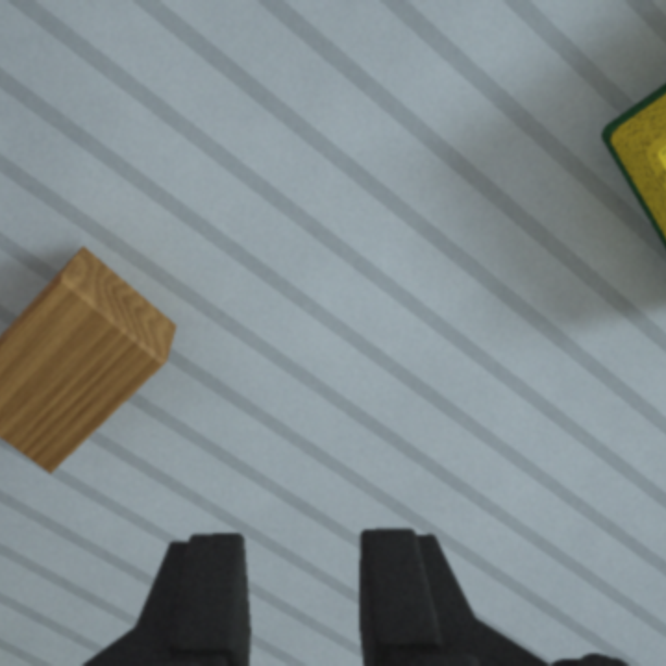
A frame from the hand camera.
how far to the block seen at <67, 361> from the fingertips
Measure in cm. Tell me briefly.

Distance is 13.4 cm.

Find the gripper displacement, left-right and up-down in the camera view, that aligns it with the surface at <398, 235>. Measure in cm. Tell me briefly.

3.3 cm to the right and 0.4 cm up should do it.

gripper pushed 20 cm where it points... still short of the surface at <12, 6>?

no

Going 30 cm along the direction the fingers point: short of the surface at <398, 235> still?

no

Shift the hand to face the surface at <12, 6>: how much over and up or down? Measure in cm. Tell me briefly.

Move 7.6 cm to the left and 6.9 cm up to align with the surface at <12, 6>.

